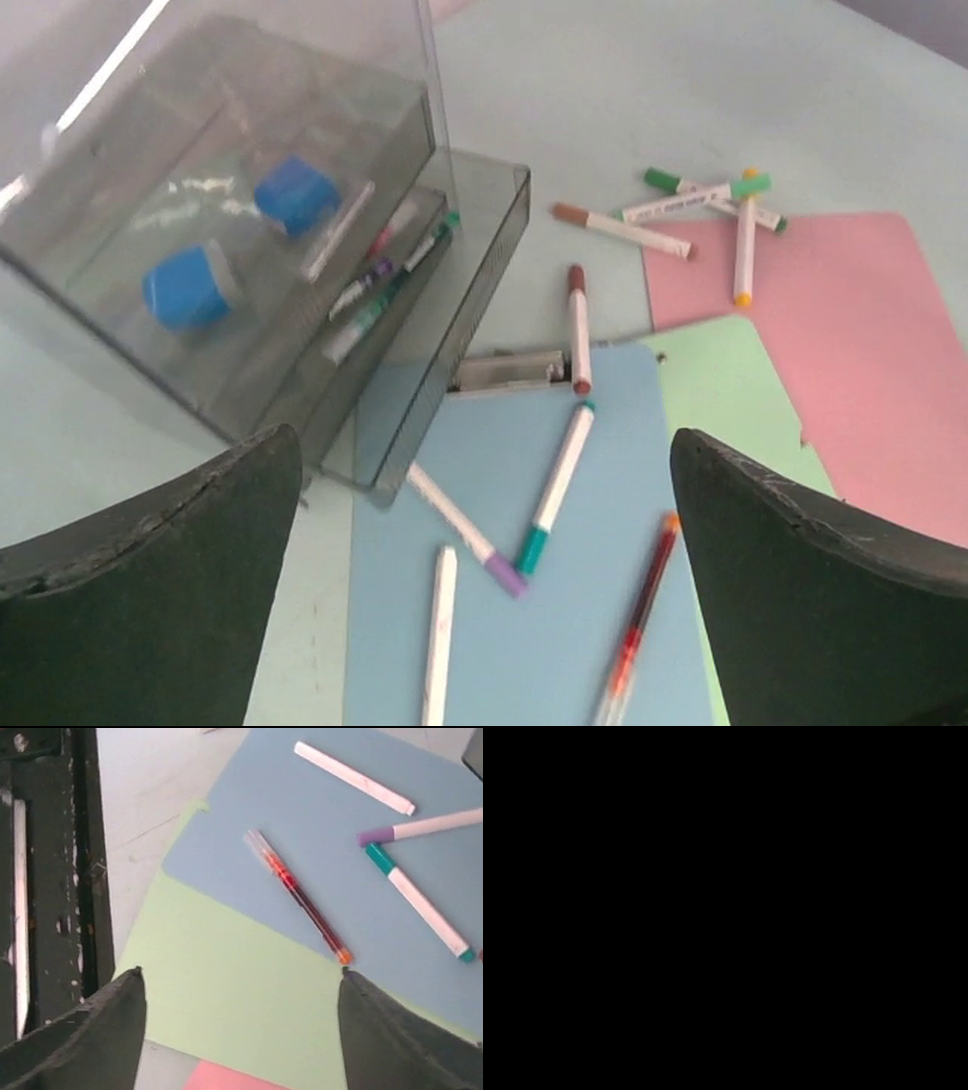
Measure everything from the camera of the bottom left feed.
Q1. Is it pixel (109, 783) or pixel (223, 1034) that's farther from the camera?
A1. Pixel (109, 783)

Q2. Is it pixel (286, 1031) or the black rail located at (34, 875) that's farther from the camera?
A2. The black rail located at (34, 875)

Q3. Is it pixel (24, 799) or pixel (290, 998) that's farther from the camera?
A3. Pixel (24, 799)

Q4. Camera distance of pixel (434, 809)?
A4. 0.452 m

Q5. Is pixel (46, 962) more than 0.6 m from where the picture was taken? Yes or no?
A5. No

Q6. how far is the black rail located at (34, 875) from pixel (109, 783) in real life
A6. 0.111 m

